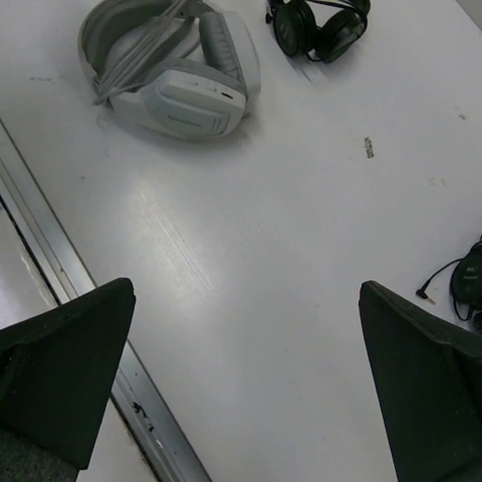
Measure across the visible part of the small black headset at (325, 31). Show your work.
Actual size ≈ 12.0 cm
Endpoints: (274, 31), (364, 31)
Size in pixels = 364 − 274 = 90 px
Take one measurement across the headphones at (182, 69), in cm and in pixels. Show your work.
Actual size ≈ 20.2 cm
Endpoints: (83, 69), (259, 69)
Size in pixels = 259 − 83 = 176 px
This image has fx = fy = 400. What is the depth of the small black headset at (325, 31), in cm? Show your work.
Depth = focal length × actual size / size in pixels = 400 × 12.0 / 90 = 53.3 cm
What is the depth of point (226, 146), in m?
0.498
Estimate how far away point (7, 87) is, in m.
0.468
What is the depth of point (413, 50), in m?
0.598
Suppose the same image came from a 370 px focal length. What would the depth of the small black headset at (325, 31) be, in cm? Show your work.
Depth = focal length × actual size / size in pixels = 370 × 12.0 / 90 = 49.3 cm
